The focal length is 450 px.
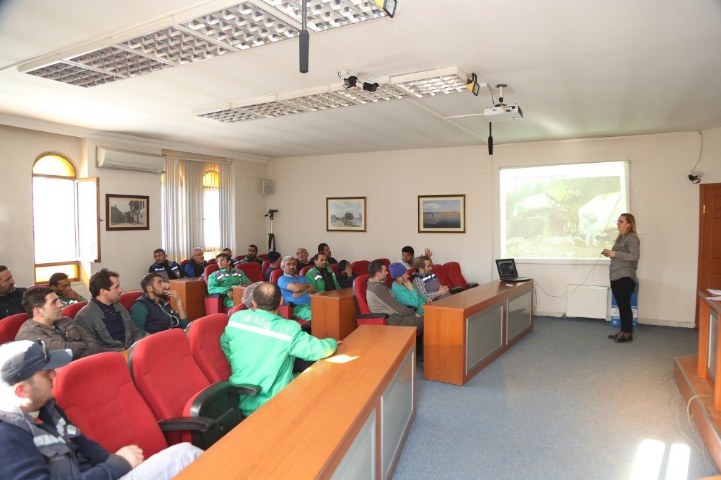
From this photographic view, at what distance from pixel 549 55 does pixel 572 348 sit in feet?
12.0

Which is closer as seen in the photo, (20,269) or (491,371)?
(491,371)

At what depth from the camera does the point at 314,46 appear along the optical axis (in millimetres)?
3322

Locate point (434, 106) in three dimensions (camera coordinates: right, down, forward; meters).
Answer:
(0.86, -1.55, 5.17)

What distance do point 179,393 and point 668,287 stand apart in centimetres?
701

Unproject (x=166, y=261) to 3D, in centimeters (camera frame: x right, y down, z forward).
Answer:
(-314, 36, 723)

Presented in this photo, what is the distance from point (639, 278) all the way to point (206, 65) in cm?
671

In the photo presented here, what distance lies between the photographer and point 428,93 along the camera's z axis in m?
4.47

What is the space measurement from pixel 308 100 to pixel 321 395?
350 centimetres

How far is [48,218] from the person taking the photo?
20.9 ft

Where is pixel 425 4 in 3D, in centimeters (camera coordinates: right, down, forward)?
(39, -142, 269)

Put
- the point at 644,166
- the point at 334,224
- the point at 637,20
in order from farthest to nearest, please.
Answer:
the point at 334,224 → the point at 644,166 → the point at 637,20

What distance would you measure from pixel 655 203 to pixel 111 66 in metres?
7.25

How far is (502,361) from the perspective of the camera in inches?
198

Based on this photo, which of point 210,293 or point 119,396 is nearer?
point 119,396

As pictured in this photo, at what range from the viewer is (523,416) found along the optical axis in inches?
142

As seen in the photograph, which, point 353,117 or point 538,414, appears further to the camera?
point 353,117

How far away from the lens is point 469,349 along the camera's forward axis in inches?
173

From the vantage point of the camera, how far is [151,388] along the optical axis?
2.27 meters

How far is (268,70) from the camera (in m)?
3.89

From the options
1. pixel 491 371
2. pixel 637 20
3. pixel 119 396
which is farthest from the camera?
pixel 491 371

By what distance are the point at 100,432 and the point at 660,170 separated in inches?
299

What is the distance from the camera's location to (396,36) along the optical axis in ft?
10.3
